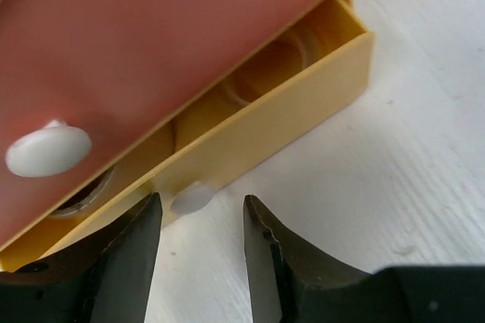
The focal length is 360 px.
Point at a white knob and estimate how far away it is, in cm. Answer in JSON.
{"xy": [52, 149], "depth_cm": 9.2}
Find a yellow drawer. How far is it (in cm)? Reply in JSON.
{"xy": [312, 71], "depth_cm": 12.9}
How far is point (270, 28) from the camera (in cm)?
10.8
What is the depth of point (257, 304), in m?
0.099
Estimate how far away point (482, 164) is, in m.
0.153
